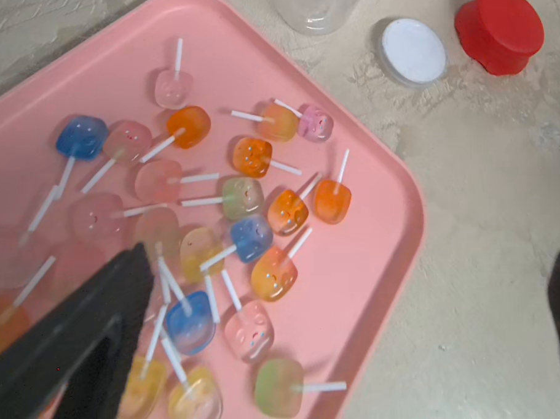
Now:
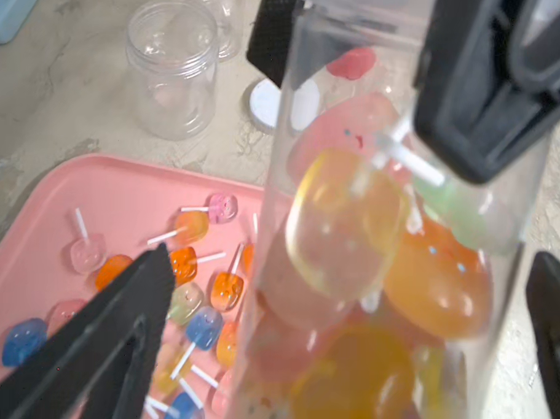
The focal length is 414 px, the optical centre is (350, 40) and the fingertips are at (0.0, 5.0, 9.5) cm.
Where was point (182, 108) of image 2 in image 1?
[313, 3]
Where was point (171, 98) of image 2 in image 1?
out of view
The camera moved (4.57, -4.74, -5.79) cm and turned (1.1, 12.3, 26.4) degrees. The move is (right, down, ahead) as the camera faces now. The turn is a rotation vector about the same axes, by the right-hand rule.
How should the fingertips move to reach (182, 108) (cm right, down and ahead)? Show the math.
Match in image 1: (313, 3)
Lens distortion: small, but non-square pixels can throw off triangulation
Depth ≈ 32.3 cm
Right of the camera ≈ -13.1 cm
Down from the camera ≈ 5.0 cm
Offset = (right, down, depth) - fingertips = (-13.1, 5.0, 32.3) - (0.0, 5.0, 9.5) = (-13.1, 0.0, 22.8) cm
Would the fingertips close on that exact spot? no
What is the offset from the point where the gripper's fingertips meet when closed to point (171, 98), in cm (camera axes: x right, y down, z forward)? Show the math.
Match in image 1: out of view, so can't triangulate
Depth ≈ 31.2 cm
Right of the camera ≈ -13.4 cm
Down from the camera ≈ 4.1 cm
Offset = (right, down, depth) - fingertips = (-13.4, 4.1, 31.2) - (0.0, 5.0, 9.5) = (-13.4, -0.9, 21.7) cm
Would the fingertips close on that exact spot? no
